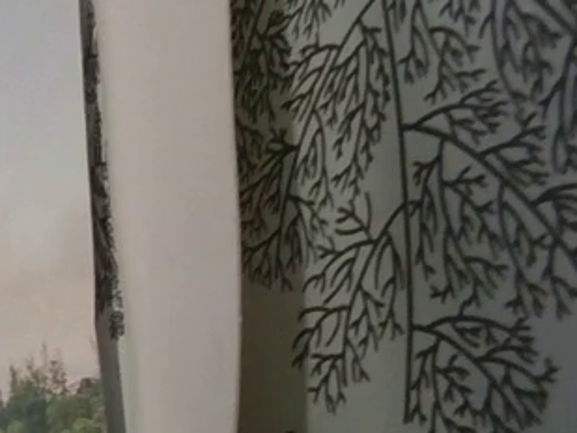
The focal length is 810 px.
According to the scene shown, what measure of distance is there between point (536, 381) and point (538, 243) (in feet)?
0.04

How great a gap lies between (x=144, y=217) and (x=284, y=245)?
0.03m

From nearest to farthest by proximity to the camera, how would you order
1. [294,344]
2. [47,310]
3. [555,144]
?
[555,144]
[294,344]
[47,310]

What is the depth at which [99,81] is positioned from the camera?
4.77 inches

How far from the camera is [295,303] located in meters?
0.09

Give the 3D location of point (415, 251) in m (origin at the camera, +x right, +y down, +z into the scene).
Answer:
(0.012, 0.004, 0.082)

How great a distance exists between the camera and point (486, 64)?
0.08 metres

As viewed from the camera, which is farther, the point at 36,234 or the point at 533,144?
the point at 36,234

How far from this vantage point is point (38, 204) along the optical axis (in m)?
0.14

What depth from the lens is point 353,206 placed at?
0.09 metres

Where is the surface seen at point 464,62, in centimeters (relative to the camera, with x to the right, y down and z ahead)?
(1.6, -1.4, 7.9)

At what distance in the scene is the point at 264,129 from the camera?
3.83 inches

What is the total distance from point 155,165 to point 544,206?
0.06 meters

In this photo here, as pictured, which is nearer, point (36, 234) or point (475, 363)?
point (475, 363)

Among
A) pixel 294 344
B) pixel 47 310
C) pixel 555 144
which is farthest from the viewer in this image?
pixel 47 310

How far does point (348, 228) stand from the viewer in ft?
0.29

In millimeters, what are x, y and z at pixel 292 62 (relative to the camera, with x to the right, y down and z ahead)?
(0, -17, 94)

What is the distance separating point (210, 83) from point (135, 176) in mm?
20

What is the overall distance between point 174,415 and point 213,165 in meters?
0.03

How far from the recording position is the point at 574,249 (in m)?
0.07

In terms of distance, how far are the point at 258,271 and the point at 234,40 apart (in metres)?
0.03

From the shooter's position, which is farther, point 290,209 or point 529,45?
point 290,209

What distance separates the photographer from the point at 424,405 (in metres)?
0.08
